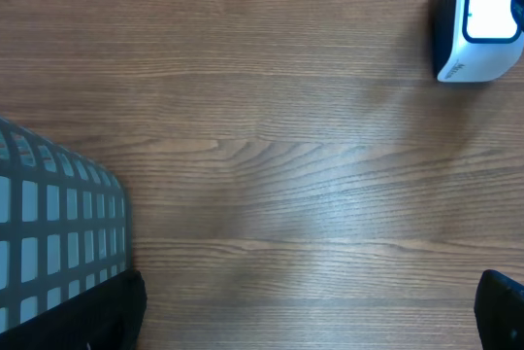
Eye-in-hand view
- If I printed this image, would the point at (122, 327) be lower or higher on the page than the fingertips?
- In the image, the point at (122, 327) appears lower than the fingertips.
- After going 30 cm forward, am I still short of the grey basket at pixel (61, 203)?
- nope
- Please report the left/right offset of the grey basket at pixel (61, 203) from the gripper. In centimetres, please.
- Should be 18.0 cm left.
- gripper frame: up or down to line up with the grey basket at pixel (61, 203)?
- You'd move down.
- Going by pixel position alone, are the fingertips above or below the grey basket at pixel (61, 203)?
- In the picture, the fingertips are below the grey basket at pixel (61, 203).
